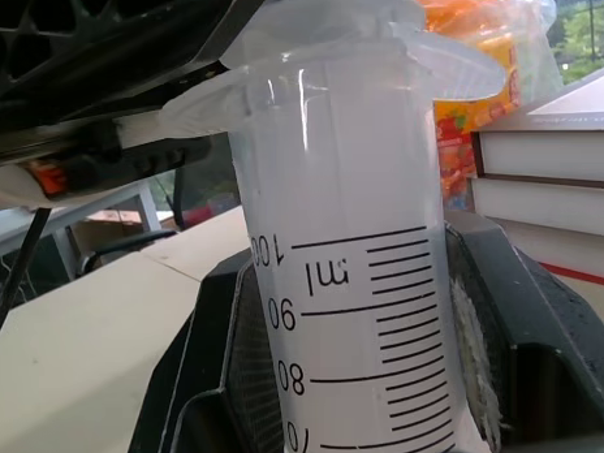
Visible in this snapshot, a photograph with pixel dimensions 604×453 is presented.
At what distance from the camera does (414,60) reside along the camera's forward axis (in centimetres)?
7.9

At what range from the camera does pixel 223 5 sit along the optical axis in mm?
70

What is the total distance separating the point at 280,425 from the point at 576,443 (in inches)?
1.73

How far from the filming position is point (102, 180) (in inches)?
4.36

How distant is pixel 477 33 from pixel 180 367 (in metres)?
0.401

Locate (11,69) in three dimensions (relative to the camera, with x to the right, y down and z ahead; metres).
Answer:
(-0.044, -0.024, 0.078)

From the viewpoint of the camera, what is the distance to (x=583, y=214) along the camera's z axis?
1.023 ft

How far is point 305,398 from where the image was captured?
80mm

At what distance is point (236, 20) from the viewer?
7.3cm

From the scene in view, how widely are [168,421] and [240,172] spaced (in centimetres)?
4.1

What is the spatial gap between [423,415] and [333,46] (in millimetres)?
57

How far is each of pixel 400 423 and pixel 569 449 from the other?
0.092ft

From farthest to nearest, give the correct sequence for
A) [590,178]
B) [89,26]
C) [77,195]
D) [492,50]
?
1. [492,50]
2. [590,178]
3. [77,195]
4. [89,26]

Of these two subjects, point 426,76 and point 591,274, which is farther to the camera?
point 591,274

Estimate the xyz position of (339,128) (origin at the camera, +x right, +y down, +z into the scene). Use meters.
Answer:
(0.005, -0.014, 0.076)

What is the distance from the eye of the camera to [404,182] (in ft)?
0.257

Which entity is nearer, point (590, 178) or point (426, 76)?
point (426, 76)

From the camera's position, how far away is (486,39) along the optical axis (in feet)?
1.308

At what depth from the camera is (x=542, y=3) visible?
15.85 inches

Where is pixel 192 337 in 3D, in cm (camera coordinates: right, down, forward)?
(-1.6, 1.6, 7.3)

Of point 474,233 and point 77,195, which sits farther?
point 77,195

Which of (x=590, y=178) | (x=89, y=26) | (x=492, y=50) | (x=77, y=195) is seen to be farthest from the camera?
(x=492, y=50)

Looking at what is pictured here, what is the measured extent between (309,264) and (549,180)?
0.290 metres
